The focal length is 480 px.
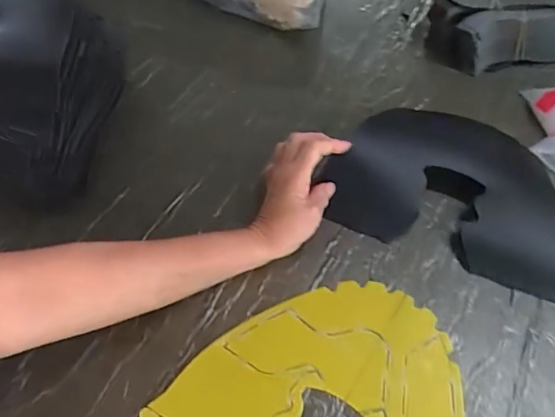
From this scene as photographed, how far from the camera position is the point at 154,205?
63.2cm

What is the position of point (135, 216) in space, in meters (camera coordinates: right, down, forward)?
(-0.183, 0.011, 0.631)

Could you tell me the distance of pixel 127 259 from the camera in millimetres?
400

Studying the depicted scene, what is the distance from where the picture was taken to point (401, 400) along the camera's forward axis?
16.05 inches

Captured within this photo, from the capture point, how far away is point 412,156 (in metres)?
0.520

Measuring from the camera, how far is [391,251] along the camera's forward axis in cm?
48.9

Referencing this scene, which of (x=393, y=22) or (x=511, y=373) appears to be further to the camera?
(x=393, y=22)

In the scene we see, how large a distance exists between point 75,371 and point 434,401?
31.6 cm

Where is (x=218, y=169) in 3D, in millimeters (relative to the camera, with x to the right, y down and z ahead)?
(-77, -51, 634)

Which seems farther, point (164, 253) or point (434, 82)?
point (434, 82)

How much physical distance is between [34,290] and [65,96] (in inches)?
6.78

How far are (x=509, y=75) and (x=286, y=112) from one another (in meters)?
0.310

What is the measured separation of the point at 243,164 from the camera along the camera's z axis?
0.619m

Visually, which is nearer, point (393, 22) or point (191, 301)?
point (191, 301)

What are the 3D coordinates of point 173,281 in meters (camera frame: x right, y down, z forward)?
(-0.090, 0.063, 0.421)

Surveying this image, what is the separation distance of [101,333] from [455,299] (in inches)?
13.31

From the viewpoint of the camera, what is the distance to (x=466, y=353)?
16.80 inches

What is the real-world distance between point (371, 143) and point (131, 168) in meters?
0.329

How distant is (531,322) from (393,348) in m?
0.135

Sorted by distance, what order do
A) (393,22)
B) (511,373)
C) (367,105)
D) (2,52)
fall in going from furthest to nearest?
1. (393,22)
2. (367,105)
3. (2,52)
4. (511,373)

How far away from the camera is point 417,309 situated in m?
0.455

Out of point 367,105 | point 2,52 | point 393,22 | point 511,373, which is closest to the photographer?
point 511,373

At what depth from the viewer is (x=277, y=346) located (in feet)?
1.437
